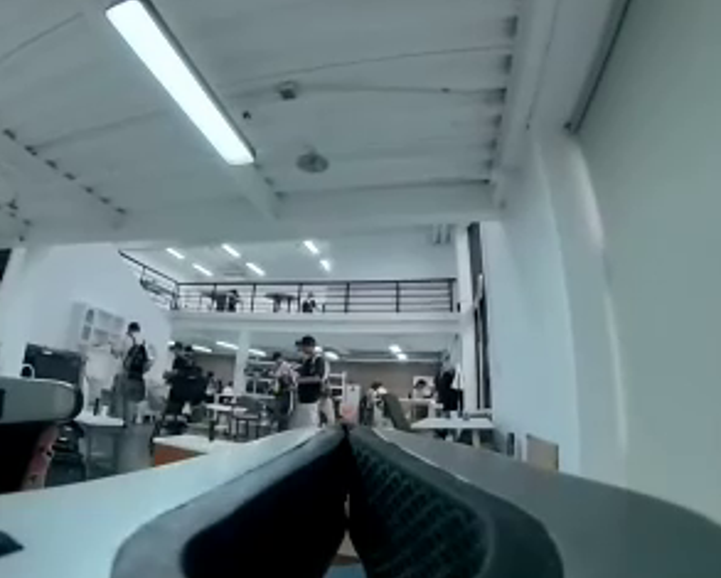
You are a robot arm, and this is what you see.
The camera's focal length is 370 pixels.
1. am i right that the spot at (203, 303) is further from camera than the spot at (515, 313)
yes
2. Farther one, the spot at (628, 348) or the spot at (436, 362)?
spot at (436, 362)
3. the depth at the spot at (510, 284) in metres? Roughly is fine.
2.7
